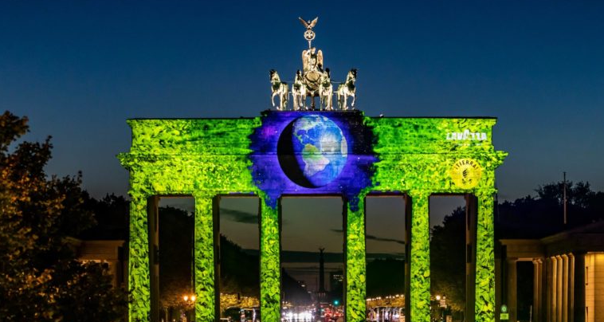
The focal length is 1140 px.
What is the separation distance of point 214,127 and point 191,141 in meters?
1.44

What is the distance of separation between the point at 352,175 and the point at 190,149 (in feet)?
29.0

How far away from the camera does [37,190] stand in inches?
1193

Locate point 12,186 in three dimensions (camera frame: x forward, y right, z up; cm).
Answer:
(2766, -700, -63)

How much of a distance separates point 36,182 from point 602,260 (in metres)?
46.2

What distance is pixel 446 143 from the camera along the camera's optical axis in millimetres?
61287

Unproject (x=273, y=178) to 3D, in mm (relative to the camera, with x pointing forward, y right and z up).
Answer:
(61679, -1527, -968)

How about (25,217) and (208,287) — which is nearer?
(25,217)

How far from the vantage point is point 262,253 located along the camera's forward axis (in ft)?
204

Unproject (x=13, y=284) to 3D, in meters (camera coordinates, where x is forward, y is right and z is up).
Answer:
(26.03, -6.57, -2.80)

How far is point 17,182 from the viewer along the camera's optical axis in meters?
29.0

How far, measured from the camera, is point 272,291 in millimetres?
61680

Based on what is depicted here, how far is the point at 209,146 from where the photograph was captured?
6125 centimetres

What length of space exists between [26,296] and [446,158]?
37552 millimetres

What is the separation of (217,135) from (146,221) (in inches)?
238

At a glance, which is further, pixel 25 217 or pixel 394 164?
pixel 394 164

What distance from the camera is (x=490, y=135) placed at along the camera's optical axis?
61633 mm

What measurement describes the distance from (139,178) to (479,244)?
18.7m

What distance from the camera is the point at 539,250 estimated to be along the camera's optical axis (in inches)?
2816

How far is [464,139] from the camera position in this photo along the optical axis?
61.3 metres

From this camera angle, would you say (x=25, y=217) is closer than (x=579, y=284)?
Yes
